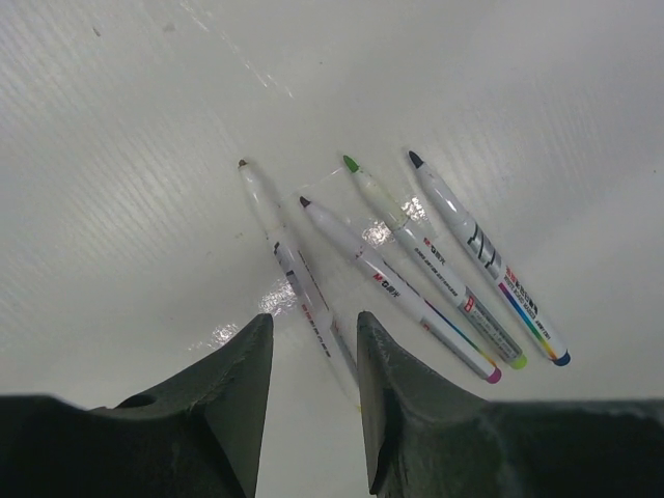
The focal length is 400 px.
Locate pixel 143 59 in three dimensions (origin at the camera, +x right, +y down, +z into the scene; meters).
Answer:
(-0.066, -0.066, 0.137)

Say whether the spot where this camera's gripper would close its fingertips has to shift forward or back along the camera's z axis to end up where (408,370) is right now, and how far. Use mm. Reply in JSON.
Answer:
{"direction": "back", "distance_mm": 57}

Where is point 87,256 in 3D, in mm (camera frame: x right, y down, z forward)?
(-98, 2, 158)

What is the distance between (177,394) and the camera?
0.254 ft

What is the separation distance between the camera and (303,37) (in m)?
0.141

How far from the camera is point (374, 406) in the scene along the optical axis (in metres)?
0.091

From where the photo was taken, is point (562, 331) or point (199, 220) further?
point (562, 331)

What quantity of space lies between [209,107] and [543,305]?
17.4 cm

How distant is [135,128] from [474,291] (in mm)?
156

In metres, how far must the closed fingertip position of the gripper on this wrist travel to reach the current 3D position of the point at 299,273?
0.030

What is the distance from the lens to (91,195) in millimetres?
150

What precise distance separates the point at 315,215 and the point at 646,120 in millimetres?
146

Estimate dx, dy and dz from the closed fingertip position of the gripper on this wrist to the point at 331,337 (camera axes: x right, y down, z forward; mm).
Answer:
(5, 14, 37)

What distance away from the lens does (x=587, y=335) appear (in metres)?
0.206

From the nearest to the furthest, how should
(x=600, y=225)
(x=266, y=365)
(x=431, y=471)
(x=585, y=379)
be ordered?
1. (x=431, y=471)
2. (x=266, y=365)
3. (x=600, y=225)
4. (x=585, y=379)

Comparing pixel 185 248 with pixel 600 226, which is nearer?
pixel 185 248

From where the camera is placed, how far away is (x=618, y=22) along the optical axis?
0.153 metres

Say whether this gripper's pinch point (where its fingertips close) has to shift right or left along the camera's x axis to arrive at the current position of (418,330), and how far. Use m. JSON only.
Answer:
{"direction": "right", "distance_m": 0.047}

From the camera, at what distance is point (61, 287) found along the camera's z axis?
16.0cm

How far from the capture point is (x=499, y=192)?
0.563 ft

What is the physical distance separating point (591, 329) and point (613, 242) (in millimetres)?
47

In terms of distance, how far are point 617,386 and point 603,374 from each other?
0.015 m

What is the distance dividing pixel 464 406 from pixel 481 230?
116 mm

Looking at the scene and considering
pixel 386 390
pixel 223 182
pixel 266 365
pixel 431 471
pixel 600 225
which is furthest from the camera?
pixel 600 225

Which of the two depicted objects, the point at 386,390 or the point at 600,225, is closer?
the point at 386,390

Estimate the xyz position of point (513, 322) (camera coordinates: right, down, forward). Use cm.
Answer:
(8.6, 3.4, 19.6)

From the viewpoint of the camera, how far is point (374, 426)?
0.302 ft
